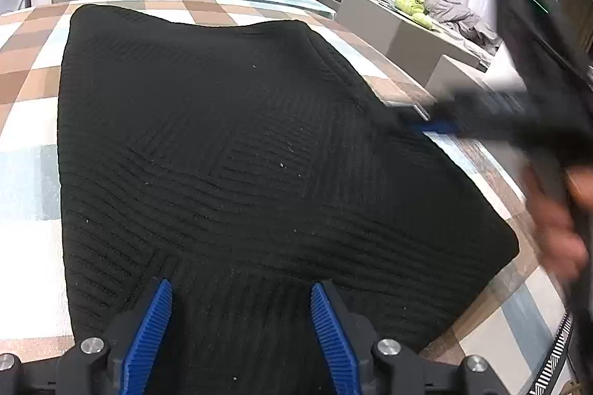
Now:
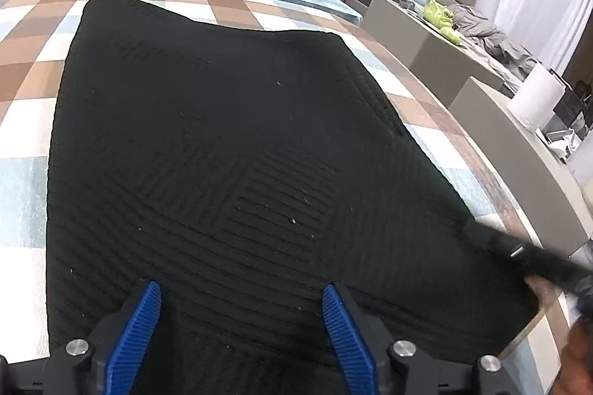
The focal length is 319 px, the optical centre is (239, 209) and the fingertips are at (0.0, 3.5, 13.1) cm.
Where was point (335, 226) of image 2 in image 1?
[319, 167]
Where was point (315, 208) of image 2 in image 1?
[299, 155]
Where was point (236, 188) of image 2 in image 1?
[229, 143]
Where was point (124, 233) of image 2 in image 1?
[134, 187]
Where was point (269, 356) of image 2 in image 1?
[272, 277]
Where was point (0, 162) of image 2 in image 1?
[9, 154]
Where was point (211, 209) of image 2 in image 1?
[208, 160]
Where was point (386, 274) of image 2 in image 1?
[371, 199]
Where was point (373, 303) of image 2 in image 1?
[363, 223]
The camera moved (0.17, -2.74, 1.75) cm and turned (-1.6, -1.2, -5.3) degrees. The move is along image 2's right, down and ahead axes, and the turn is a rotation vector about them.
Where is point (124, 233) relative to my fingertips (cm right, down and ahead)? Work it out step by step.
In image 1: (134, 187)
Lens distortion: small
With the camera's turn undone = (134, 187) rotated by (1.6, 1.2, 5.3) degrees = (144, 169)
Shift in y = 169 - 233 = -64 px
Pixels from centre = 169 - 209 = -40 px
Depth = (focal length · move down - pixels from centre · move ahead) / shift = (319 · (-2.74) - (-40) · 1.75) / (-64) = (-874.06 - (-70)) / (-64) = -804.06 / (-64) = 12.6 cm
Right of the camera ≈ -4.8 cm
Down from the camera ≈ 1.0 cm
Offset = (right, down, depth) - fingertips = (-4.8, 1.0, 12.6) - (0.0, 3.5, 13.1) = (-4.8, -2.5, -0.5) cm
Between the fingers? no
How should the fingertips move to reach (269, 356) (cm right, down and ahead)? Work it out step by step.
In image 1: (272, 277)
Lens distortion: too large to triangulate
Depth by eye ≈ 11.3 cm
Right of the camera ≈ 1.1 cm
Down from the camera ≈ 5.7 cm
Offset = (right, down, depth) - fingertips = (1.1, 5.7, 11.3) - (0.0, 3.5, 13.1) = (1.1, 2.2, -1.8) cm
Between the fingers? maybe
